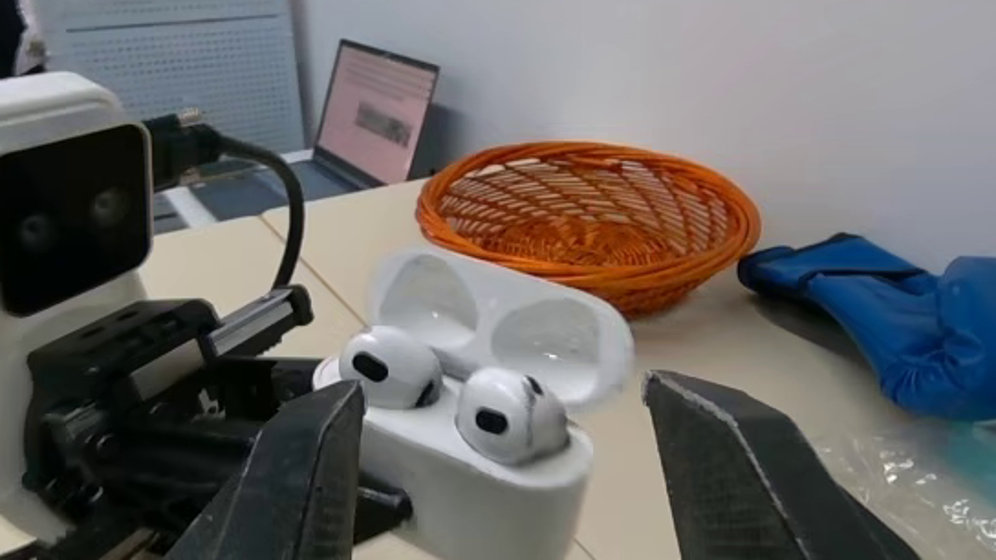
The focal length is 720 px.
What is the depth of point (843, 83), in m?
0.61
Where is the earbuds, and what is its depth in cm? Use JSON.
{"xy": [390, 366], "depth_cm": 14.4}
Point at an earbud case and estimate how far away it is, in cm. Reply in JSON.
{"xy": [484, 491], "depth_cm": 13.0}
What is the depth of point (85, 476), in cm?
16.7
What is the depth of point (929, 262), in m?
0.58
